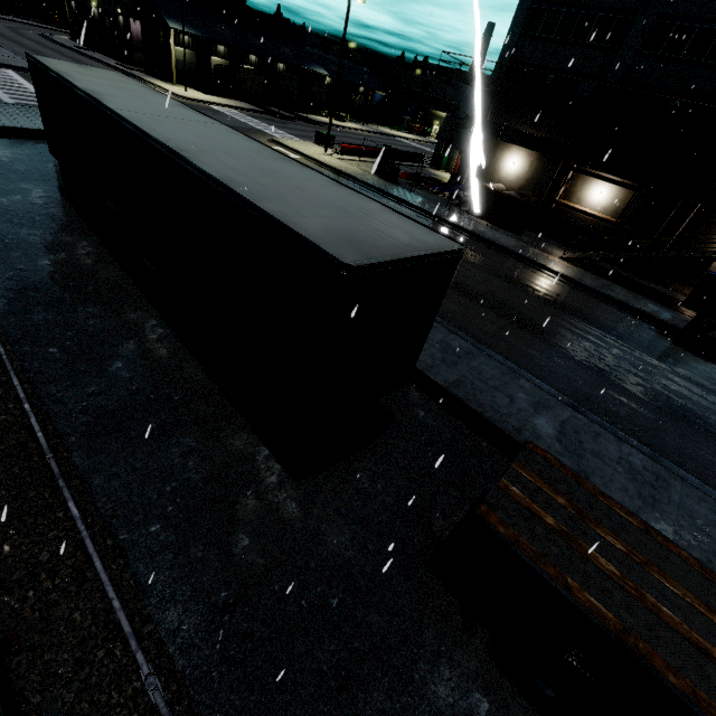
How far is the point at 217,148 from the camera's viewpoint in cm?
709

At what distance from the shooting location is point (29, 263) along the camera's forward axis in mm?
9055

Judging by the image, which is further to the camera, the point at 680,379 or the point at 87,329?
the point at 680,379

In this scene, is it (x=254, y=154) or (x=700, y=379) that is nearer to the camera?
(x=254, y=154)

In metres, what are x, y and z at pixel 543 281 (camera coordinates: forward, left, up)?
(17.89, -9.25, 3.83)

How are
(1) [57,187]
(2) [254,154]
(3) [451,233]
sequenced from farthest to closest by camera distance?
(3) [451,233]
(1) [57,187]
(2) [254,154]

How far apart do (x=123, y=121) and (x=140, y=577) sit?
8.38 metres

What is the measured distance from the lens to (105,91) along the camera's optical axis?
9219mm

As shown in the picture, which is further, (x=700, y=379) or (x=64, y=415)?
(x=700, y=379)

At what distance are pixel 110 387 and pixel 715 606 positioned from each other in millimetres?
9896

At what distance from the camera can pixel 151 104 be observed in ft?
30.3

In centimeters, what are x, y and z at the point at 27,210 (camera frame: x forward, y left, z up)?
(1159, 1071, 476)

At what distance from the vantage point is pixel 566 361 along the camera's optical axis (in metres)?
11.7

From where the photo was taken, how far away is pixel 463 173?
31.5 m

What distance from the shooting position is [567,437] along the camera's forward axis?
8.23 m

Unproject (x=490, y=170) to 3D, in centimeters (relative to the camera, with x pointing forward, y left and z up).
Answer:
(3016, -1117, 1578)

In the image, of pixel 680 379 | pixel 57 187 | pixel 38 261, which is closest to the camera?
pixel 38 261

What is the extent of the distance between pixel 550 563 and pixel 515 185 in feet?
104

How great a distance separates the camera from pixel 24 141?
16.7 m

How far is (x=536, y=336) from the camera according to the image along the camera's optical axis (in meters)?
12.7

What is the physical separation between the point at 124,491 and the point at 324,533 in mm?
3099

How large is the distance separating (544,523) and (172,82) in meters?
57.6

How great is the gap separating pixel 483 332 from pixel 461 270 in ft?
17.8
